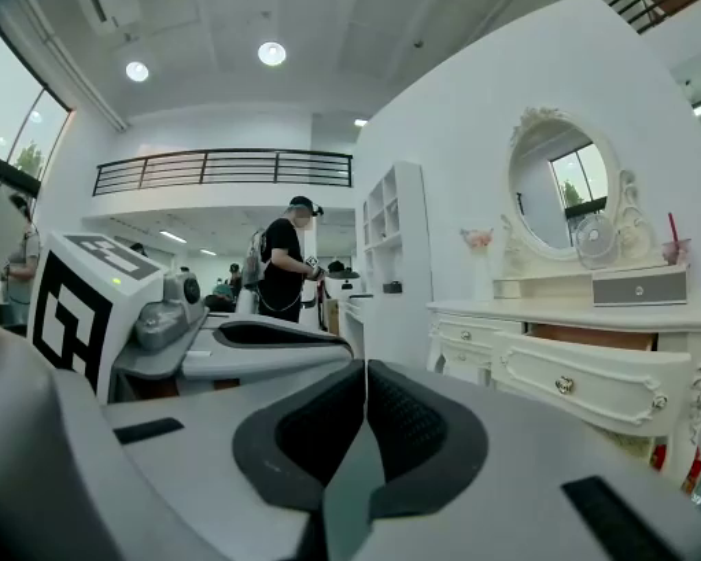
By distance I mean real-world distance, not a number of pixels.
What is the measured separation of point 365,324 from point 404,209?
37.32 inches

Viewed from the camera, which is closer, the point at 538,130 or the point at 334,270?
the point at 538,130

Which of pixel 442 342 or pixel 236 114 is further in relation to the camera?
pixel 236 114

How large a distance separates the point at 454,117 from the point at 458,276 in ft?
3.75

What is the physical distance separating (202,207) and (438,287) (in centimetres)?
425.6

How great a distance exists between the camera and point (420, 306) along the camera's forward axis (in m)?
1.59

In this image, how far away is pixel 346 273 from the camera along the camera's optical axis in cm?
309.4

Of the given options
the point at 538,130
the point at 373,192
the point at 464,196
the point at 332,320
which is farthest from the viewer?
the point at 332,320

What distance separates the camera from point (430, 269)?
1.59 metres

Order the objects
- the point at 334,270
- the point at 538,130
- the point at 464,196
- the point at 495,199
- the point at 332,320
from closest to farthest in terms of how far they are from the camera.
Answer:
the point at 538,130
the point at 495,199
the point at 464,196
the point at 332,320
the point at 334,270

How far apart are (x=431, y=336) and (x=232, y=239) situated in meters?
5.93

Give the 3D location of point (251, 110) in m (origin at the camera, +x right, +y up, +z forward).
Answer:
(-2.307, 3.737, 3.524)

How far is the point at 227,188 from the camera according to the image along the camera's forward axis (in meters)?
3.44

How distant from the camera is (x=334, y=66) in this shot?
3.14 metres

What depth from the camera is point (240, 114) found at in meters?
3.49

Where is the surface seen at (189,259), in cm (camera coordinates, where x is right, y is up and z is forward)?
(-501.8, 53.3, 560.1)

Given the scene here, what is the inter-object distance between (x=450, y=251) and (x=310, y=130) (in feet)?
14.17

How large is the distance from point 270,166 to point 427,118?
10.731ft

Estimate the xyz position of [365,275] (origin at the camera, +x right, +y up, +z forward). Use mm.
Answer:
(193, 69, 2642)

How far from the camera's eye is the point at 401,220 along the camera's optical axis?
1545 millimetres

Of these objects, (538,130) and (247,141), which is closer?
(538,130)

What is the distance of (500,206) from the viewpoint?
89.3cm

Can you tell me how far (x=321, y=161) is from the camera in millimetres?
3787
